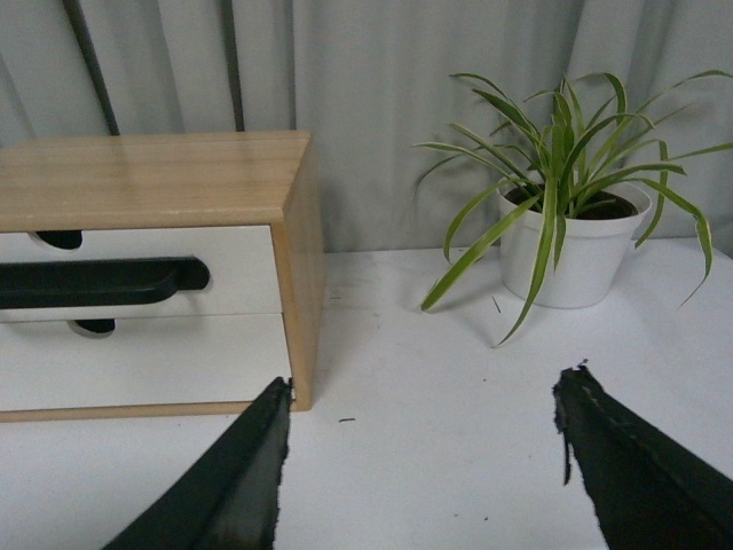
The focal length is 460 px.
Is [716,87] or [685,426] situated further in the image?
[716,87]

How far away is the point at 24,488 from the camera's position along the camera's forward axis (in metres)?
0.373

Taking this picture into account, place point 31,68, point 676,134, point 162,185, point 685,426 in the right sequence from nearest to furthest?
point 162,185
point 685,426
point 31,68
point 676,134

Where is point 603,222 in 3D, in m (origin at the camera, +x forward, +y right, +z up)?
(0.488, 0.254, 0.062)

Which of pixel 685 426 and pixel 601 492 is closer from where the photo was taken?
pixel 601 492

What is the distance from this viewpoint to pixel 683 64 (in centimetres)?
54.5

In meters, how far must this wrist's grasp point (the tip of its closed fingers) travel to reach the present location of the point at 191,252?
0.280

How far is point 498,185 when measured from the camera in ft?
1.763

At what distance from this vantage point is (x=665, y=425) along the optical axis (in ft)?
1.351

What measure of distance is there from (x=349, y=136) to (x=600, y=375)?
0.417 metres

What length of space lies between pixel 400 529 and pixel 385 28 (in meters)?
0.527

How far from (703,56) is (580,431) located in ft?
2.134

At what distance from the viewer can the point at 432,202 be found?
0.664 metres

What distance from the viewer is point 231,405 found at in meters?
0.427

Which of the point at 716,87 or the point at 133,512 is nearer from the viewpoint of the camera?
the point at 133,512

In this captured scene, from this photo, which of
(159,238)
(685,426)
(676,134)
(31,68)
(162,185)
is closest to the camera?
(159,238)

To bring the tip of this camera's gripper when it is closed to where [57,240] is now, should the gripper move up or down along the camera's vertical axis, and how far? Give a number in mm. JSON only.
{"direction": "up", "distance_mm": 53}

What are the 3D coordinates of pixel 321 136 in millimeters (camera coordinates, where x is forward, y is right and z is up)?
(605, -60, 191)

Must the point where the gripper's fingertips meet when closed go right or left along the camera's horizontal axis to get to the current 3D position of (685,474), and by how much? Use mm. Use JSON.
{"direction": "right", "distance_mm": 40}

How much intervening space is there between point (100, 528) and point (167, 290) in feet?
0.630

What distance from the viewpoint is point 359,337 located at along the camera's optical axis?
53.4cm

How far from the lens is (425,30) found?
0.542m

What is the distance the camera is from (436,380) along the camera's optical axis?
470mm

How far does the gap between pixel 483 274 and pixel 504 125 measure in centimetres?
20.3

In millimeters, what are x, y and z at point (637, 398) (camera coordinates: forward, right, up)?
(441, 264, -115)

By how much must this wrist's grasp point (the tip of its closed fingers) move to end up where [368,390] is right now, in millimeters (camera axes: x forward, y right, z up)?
(360, -6, -88)

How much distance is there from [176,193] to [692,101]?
61.8 centimetres
